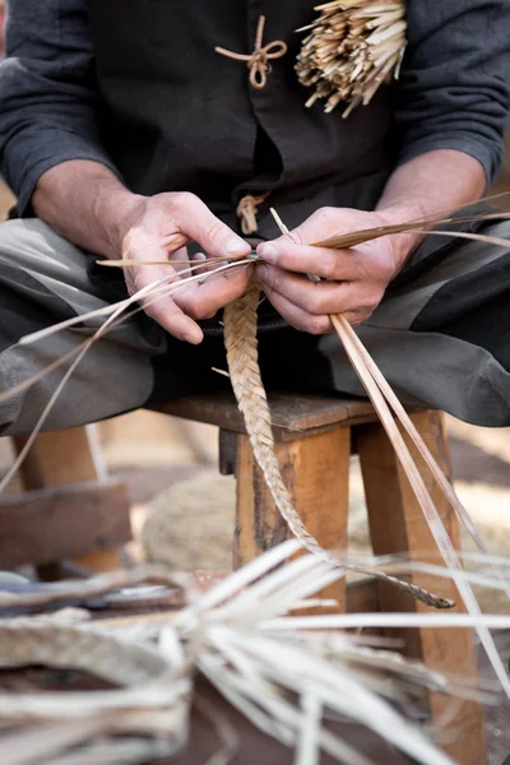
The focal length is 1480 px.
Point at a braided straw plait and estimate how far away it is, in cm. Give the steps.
Location: (264, 435)
Endpoints: (223, 313), (432, 606)
Size in pixels = √((432 - 223)² + (606 - 313)²) = 360 px
Physical size ≈ 36.0 cm
Distance = focal length · physical size / size in pixels = 1480 · 36.0 / 360 = 148.0 cm
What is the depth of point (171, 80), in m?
1.712
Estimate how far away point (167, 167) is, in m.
1.705
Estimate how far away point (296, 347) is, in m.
1.680
